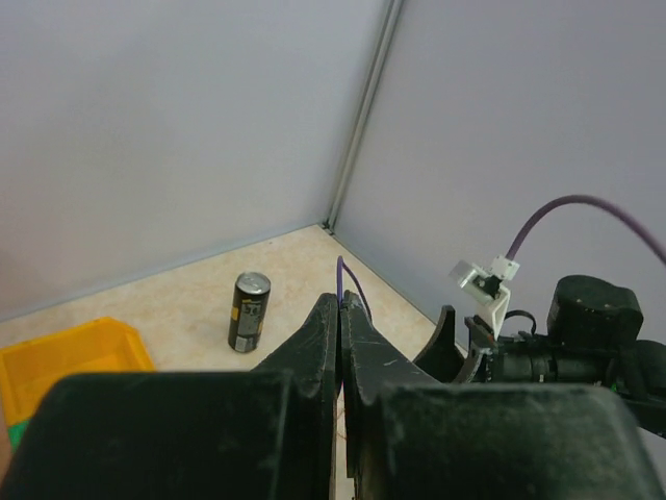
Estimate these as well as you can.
Input: Would the yellow plastic bin at (105, 344) have to move rightward in the picture to reach its centre?
Output: Yes.
Input: To turn away from the yellow plastic bin at (105, 344), should the wrist camera pan left or right?
Output: Right.
